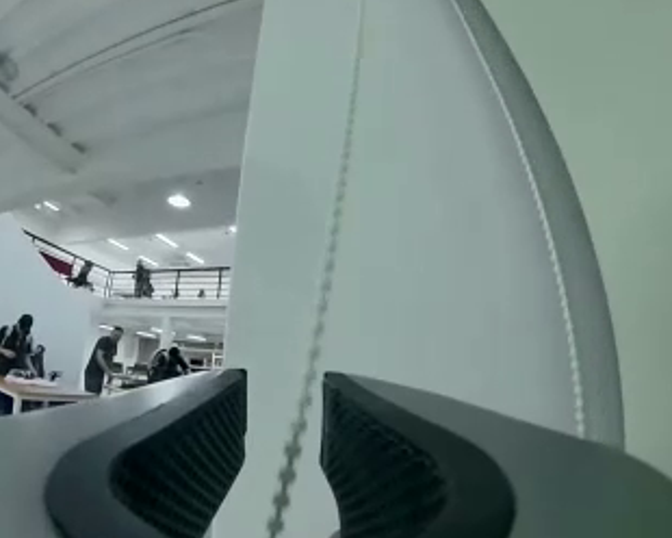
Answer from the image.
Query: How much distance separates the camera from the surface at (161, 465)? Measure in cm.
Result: ~6.1 cm.
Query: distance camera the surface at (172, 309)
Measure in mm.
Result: ~4150 mm.
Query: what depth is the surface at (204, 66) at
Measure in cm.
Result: ~127.8 cm.
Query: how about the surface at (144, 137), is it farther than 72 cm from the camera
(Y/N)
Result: Y.
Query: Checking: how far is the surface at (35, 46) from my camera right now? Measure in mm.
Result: ~941 mm.
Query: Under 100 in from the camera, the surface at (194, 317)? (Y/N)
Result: N.
